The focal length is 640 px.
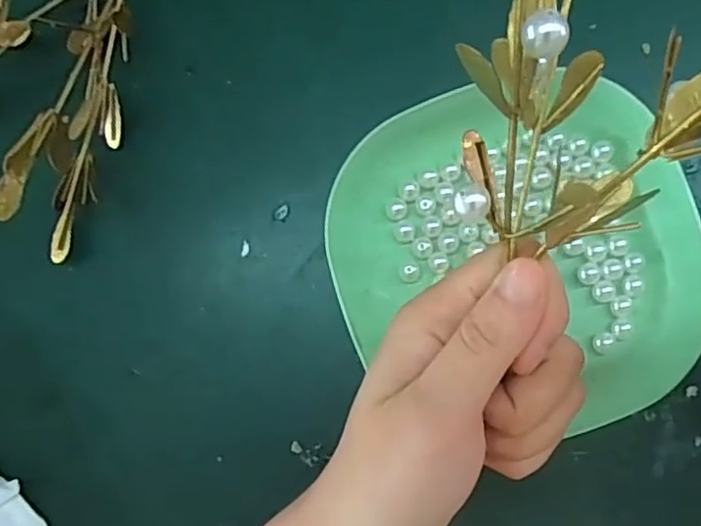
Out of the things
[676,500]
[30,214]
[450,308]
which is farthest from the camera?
[30,214]

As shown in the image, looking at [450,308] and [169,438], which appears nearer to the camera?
[450,308]

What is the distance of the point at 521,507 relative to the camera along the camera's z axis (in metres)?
0.276

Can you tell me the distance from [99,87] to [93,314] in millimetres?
100

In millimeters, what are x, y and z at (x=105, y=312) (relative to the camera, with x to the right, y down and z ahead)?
(-111, 24, 296)

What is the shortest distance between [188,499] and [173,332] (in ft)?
0.252

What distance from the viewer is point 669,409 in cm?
27.2

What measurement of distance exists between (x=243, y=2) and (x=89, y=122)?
0.089 meters

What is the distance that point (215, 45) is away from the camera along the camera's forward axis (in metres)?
0.309

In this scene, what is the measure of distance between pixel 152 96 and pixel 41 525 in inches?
8.11

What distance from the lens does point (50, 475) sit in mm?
300

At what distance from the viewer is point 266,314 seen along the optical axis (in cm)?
29.8

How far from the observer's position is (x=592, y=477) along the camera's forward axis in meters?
0.274

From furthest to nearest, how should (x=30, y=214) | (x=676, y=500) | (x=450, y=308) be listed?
(x=30, y=214) → (x=676, y=500) → (x=450, y=308)

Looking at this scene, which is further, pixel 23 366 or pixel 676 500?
pixel 23 366

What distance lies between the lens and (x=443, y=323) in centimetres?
19.1

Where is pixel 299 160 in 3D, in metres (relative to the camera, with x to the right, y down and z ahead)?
(-0.023, -0.046, 0.301)

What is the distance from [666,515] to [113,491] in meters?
0.250

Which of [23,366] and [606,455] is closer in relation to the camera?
[606,455]

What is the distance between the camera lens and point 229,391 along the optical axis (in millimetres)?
296

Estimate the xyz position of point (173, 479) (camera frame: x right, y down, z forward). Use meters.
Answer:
(-0.080, 0.100, 0.290)

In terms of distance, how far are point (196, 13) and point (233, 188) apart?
0.269 ft

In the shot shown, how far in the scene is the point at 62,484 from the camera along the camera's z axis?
0.980 feet
